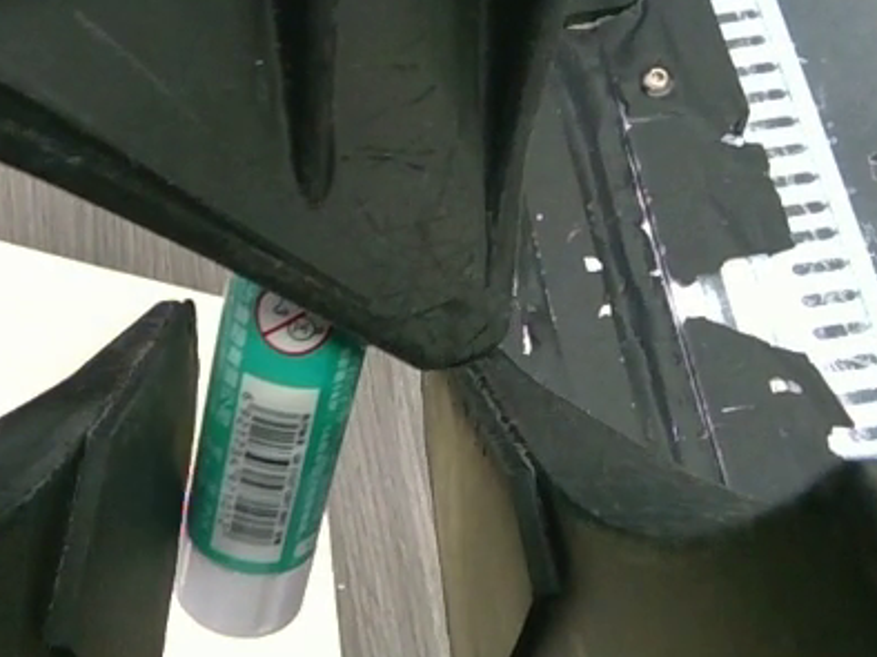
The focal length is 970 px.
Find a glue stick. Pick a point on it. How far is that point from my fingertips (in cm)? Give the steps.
Where the fingertips would meet: pixel (306, 329), depth ≈ 14.9 cm
Glue stick: pixel (286, 364), depth ≈ 11.7 cm
Ahead = object depth - fingertip depth = 11.7 - 14.9 = -3.2 cm
Right of the fingertips ≈ -0.2 cm
Down from the fingertips ≈ 0.0 cm
Total distance = √(ahead² + right² + down²) = √((-3.2)² + (-0.2)² + 0.0²) = 3.2 cm
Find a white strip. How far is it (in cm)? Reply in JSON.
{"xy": [804, 297], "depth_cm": 31.7}
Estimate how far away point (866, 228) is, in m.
0.324
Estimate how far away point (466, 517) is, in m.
0.103
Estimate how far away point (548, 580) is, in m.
0.068
